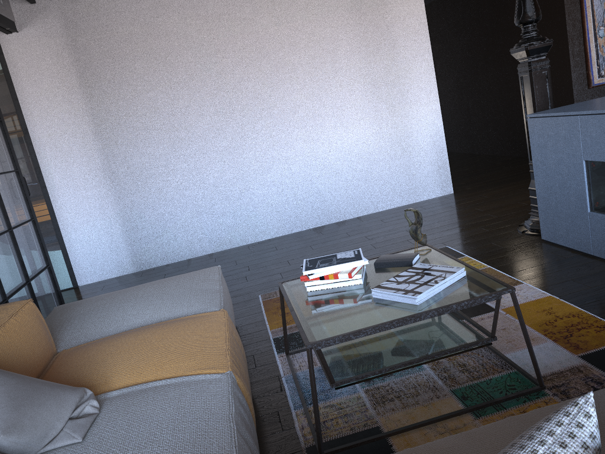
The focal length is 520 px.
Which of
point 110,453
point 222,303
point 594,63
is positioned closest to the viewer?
point 110,453

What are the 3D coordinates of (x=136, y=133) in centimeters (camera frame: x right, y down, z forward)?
(-157, -92, 496)

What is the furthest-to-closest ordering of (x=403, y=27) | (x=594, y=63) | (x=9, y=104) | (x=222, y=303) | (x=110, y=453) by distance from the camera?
(x=594, y=63) → (x=403, y=27) → (x=9, y=104) → (x=222, y=303) → (x=110, y=453)

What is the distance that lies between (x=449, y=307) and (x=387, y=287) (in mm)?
282

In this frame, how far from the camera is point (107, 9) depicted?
4726mm

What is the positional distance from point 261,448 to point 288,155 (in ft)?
12.0

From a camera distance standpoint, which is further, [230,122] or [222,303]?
[230,122]

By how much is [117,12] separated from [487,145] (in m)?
5.33

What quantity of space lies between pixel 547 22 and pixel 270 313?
4.74 meters

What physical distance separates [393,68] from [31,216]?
3.58m

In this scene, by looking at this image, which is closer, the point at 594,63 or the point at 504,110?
the point at 594,63

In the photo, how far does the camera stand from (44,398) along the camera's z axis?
1448 mm

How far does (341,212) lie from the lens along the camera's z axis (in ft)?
17.8

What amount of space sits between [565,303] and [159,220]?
3766mm

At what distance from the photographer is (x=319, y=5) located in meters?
5.03

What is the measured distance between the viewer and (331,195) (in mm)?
5382

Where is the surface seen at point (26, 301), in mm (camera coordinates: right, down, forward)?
(-1195, 307, 2272)

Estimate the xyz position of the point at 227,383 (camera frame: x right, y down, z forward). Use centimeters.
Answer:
(-24, 50, 170)

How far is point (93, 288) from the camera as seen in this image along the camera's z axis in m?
4.89

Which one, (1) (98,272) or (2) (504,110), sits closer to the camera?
(1) (98,272)

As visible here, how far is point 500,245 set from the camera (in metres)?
3.58

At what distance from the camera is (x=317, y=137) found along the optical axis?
17.2 ft

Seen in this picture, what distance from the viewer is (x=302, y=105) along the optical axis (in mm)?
5167
